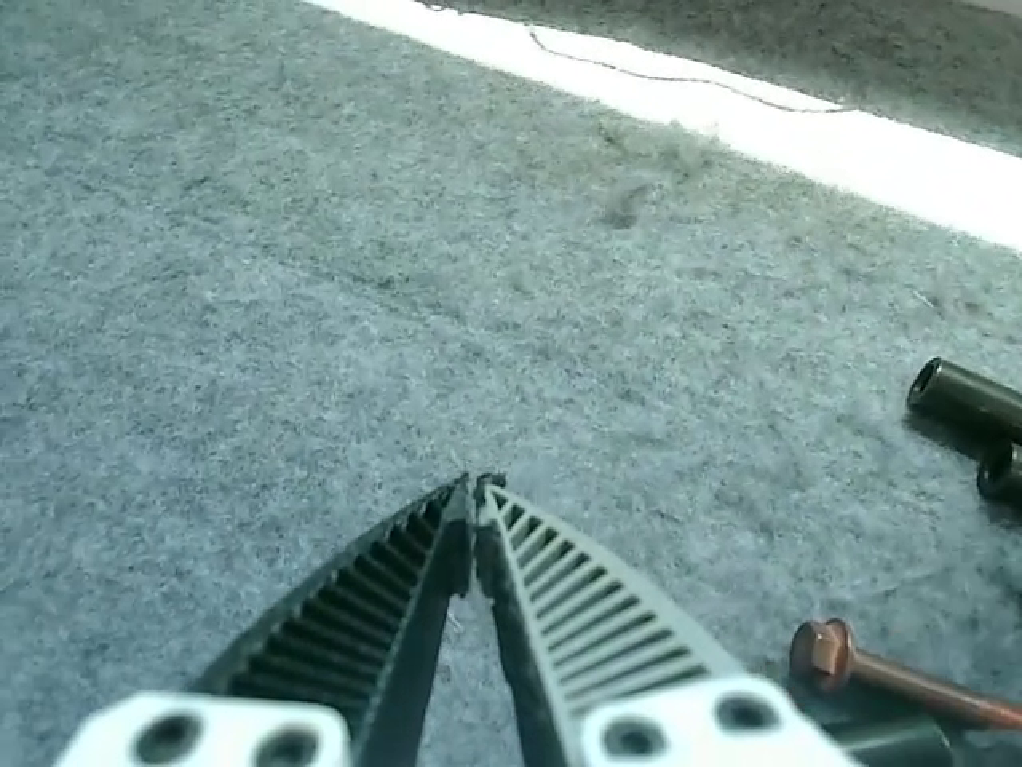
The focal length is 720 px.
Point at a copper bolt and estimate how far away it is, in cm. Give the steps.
Pixel: (827, 659)
Edge pixels: (794, 637), (979, 726)
Apparent span = √((979 − 794)² + (726 − 637)²) = 205 px
Real span ≈ 5.1 cm
Depth = focal length × real span ÷ apparent span = 720 × 5.1 ÷ 205 = 17.9 cm
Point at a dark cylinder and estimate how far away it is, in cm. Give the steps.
Pixel: (949, 392)
Edge pixels: (959, 429), (982, 376)
Apparent span = √((982 − 959)² + (429 − 376)²) = 58 px
Real span ≈ 1.8 cm
Depth = focal length × real span ÷ apparent span = 720 × 1.8 ÷ 58 = 22.3 cm
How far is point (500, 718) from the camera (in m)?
0.186
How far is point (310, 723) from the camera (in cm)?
7.3
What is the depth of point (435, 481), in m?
0.219
